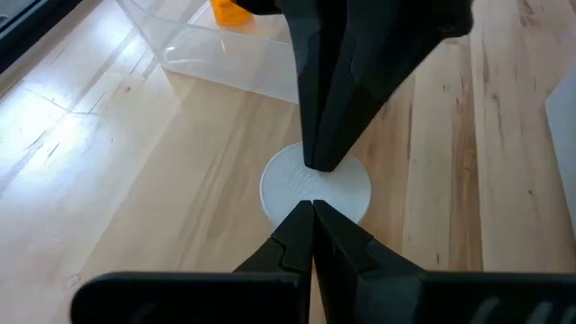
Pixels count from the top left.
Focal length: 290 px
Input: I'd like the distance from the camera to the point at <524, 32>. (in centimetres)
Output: It's 25.0 centimetres away.
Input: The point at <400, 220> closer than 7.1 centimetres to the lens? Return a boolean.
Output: false
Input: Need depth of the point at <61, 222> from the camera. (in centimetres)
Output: Estimated at 18.3 centimetres.
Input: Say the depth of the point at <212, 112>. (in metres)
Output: Around 0.224 metres.
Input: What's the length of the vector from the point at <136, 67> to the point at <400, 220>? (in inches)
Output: Best guess: 9.8 inches.
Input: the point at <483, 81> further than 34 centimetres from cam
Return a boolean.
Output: false
